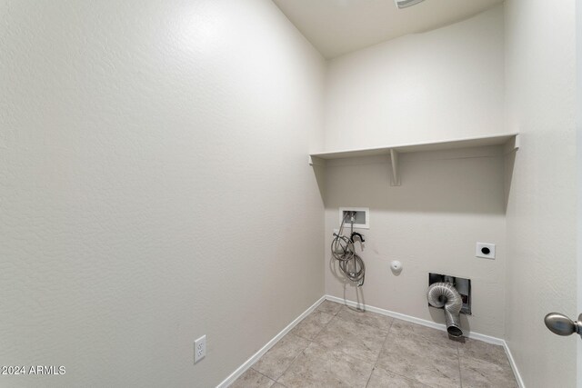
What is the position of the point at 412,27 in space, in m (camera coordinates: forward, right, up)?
(2.04, 1.09, 1.50)

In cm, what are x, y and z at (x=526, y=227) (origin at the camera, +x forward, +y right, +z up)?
(129, 135, -19)

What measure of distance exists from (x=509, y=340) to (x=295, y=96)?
99.2 inches

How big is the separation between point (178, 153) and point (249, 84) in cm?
75

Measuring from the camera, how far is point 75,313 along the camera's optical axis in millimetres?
828

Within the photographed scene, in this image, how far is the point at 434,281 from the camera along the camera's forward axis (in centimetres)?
203

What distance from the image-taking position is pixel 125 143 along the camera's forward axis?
957 millimetres

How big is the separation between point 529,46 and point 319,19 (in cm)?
146

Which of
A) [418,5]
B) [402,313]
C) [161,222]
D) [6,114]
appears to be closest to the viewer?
[6,114]

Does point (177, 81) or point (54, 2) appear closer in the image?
point (54, 2)

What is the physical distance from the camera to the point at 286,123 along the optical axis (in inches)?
76.6

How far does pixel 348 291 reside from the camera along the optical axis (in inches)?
96.1

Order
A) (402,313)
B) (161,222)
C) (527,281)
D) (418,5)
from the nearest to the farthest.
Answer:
(161,222)
(527,281)
(418,5)
(402,313)

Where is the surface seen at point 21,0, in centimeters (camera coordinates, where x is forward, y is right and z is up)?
(72, -85, 61)

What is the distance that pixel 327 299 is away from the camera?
2.56m

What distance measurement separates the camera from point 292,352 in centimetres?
172

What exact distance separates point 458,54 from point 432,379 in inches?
98.0

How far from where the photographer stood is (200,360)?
4.14ft

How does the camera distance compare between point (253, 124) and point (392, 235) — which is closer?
point (253, 124)

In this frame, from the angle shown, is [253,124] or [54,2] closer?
[54,2]

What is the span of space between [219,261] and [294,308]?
1.04 meters

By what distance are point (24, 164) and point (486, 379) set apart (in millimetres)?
2575

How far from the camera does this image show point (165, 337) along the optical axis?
111 cm
